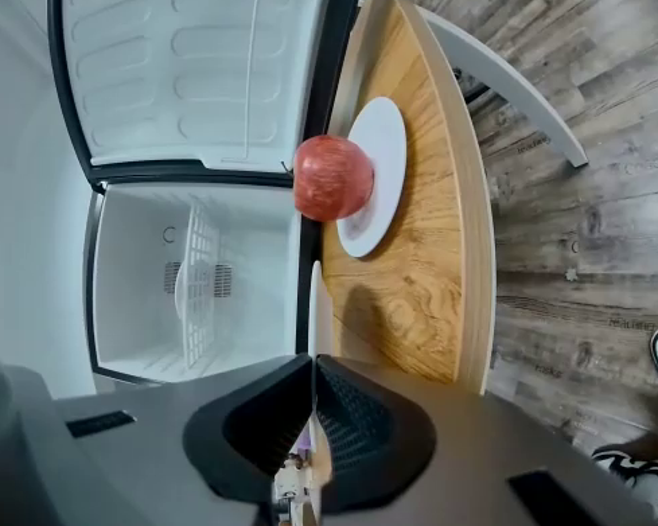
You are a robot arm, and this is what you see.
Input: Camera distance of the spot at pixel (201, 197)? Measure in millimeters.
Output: It's about 364 mm away.
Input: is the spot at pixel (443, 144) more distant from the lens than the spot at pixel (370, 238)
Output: No
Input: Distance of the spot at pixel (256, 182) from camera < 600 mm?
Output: Yes
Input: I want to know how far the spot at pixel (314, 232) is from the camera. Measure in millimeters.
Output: Roughly 383 mm from the viewpoint.
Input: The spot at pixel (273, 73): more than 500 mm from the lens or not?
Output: No
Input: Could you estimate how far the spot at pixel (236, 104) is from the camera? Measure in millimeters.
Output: Close to 222 mm.
